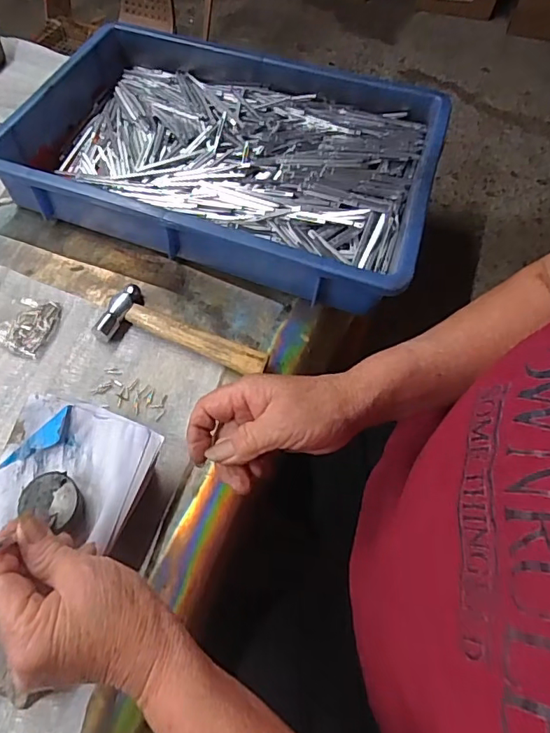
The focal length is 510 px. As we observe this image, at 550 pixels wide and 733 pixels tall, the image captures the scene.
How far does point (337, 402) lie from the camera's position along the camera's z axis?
0.344 metres

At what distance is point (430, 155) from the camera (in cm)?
49.1

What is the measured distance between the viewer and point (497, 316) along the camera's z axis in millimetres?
373

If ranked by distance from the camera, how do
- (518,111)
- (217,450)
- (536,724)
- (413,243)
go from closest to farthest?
(536,724) → (217,450) → (413,243) → (518,111)

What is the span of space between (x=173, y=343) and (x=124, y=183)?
19.3 cm

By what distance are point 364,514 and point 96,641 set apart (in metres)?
0.210

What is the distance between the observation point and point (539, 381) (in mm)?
268

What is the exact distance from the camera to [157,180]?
513mm

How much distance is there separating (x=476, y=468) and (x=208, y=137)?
0.436 metres

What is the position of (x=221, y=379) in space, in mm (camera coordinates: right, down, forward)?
(-49, 9, 453)

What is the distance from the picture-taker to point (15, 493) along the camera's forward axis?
0.351 metres

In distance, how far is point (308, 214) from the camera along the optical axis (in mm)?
491

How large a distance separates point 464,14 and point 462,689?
1.776 m

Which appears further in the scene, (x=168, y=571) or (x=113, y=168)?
(x=113, y=168)

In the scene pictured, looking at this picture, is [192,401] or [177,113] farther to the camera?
[177,113]

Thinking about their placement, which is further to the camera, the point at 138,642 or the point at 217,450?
the point at 217,450

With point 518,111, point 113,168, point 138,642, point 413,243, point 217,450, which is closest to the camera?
point 138,642

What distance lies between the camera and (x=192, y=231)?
43.5 centimetres

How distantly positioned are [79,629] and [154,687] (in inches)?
1.86

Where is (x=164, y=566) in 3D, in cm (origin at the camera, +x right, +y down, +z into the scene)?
(-8.1, 13.8, 38.4)

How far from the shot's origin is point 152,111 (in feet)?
1.843

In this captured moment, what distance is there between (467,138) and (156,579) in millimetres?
1315

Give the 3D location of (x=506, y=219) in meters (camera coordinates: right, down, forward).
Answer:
(0.534, -0.351, 1.217)
